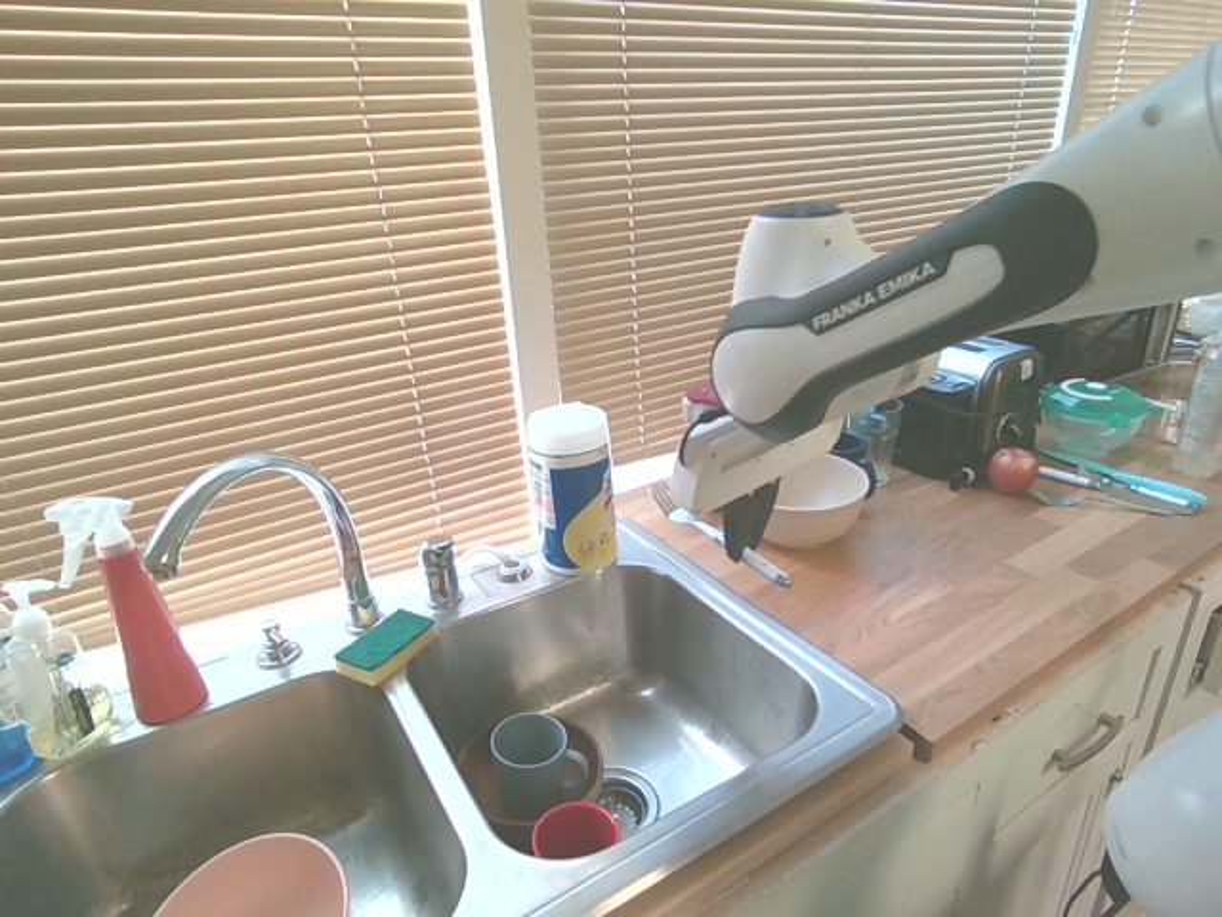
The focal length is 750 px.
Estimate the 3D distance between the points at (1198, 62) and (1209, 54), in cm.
0.4
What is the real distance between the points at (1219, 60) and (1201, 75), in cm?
0.7
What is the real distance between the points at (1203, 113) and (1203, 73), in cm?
2.0
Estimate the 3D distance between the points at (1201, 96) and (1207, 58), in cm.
2.1
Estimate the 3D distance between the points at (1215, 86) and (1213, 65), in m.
0.012
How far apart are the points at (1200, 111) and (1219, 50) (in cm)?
3.0
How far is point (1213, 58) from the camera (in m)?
0.330
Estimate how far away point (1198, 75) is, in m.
0.333
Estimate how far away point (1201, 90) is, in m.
0.329
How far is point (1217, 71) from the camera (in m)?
0.325
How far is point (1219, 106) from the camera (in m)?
0.321
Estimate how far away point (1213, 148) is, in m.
0.324
